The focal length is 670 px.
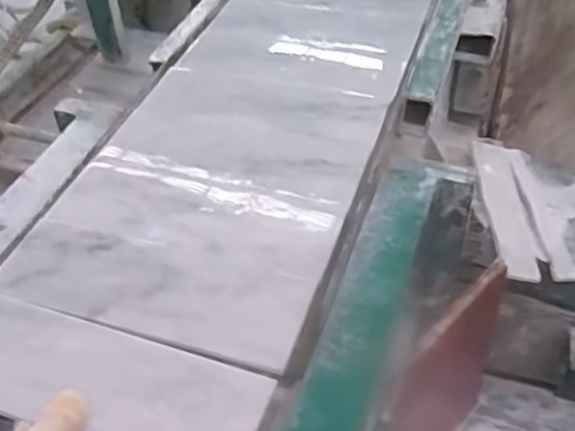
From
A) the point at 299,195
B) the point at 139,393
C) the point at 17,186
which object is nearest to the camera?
the point at 139,393

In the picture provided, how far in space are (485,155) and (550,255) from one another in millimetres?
220

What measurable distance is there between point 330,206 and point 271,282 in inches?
4.59

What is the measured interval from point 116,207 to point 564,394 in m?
1.00

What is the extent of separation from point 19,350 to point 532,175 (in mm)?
974

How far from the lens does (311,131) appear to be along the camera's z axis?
0.78 meters

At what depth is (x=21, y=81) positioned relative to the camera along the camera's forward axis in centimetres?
201.9

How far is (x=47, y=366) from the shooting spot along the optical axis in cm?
55.8

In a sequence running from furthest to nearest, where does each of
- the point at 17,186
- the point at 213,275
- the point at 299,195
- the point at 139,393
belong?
1. the point at 17,186
2. the point at 299,195
3. the point at 213,275
4. the point at 139,393

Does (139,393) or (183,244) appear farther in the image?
(183,244)

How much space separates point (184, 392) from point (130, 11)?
1.17m

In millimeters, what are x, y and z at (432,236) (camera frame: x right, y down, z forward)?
(172, 25, 792)

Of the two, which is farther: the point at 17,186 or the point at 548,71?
the point at 548,71

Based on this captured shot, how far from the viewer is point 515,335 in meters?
1.22

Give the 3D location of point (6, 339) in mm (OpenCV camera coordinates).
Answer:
(-241, 107, 573)

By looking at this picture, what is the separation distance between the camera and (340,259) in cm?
68.3

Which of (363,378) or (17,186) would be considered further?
(17,186)

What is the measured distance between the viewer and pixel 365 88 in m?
0.84

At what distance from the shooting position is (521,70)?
125.9 cm

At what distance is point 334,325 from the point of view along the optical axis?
2.060 ft

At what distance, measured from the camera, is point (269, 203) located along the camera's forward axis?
2.297 ft

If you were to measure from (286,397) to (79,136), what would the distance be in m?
0.46

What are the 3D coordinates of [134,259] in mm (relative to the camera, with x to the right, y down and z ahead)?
(-149, 43, 650)
